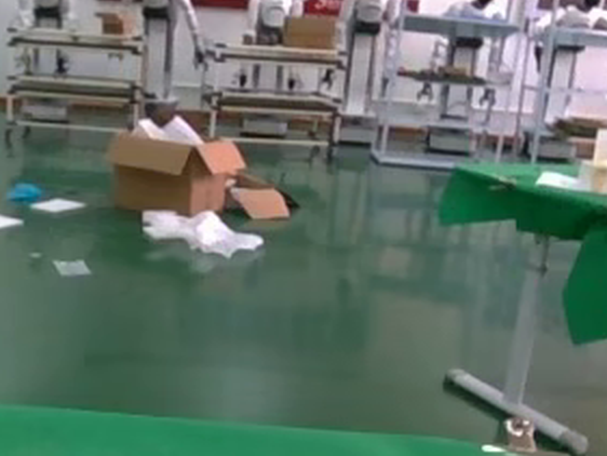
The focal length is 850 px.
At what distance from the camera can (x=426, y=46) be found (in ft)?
19.183

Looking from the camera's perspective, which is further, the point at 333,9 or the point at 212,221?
the point at 333,9

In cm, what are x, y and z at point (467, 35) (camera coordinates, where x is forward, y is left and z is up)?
(563.1, -102.1, 121.2)

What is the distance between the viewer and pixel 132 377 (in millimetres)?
2514

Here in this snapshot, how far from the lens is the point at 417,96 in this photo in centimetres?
592.3

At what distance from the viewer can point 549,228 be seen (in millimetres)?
1989

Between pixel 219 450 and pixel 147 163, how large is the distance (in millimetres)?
3488

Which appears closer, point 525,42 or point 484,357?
point 484,357

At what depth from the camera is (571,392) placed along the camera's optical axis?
2.807m

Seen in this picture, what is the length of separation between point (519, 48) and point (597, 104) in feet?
1.971

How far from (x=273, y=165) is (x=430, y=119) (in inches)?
48.35

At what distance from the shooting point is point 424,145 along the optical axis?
6.064 metres

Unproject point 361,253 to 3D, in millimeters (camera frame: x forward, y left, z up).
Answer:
(4010, -261, -124)

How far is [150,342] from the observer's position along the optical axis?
2753mm

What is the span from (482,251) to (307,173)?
4.782 ft

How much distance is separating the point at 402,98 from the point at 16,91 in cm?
256.9

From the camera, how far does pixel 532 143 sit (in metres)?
5.666

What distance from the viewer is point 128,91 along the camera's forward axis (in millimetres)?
5504

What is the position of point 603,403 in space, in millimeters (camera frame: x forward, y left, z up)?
(2755, -933, -552)

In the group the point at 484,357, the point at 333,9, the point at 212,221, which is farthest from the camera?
the point at 333,9

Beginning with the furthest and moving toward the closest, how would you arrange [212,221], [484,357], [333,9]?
[333,9], [212,221], [484,357]

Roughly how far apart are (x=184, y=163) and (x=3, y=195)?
997mm
